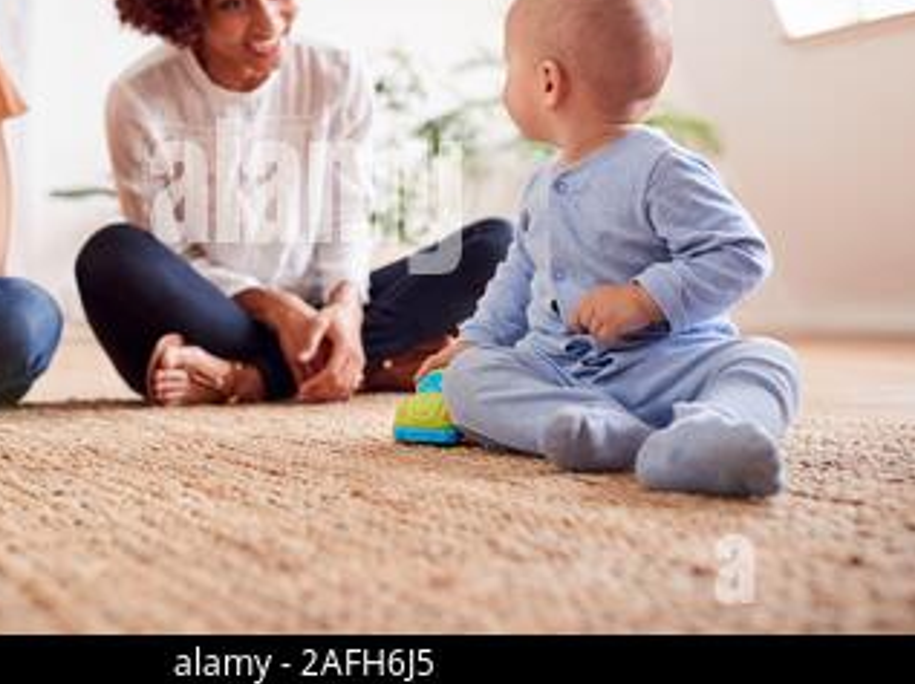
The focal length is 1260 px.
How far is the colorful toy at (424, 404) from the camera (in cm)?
103.6
